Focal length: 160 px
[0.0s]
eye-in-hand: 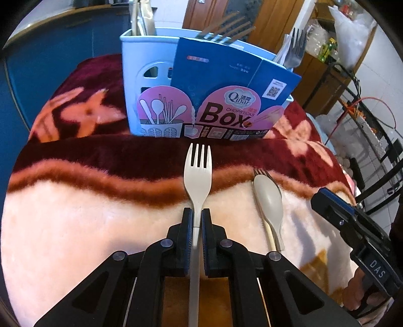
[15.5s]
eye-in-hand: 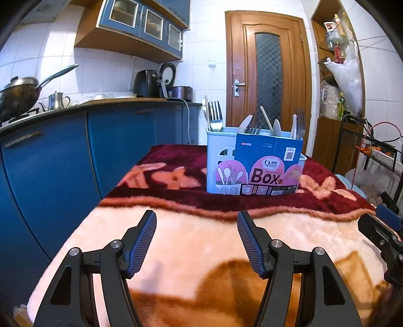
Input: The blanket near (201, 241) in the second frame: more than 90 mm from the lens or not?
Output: yep
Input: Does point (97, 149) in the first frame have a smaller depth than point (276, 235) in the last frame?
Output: yep
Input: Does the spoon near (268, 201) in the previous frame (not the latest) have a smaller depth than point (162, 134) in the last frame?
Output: yep
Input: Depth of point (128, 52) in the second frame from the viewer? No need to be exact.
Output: 971 mm
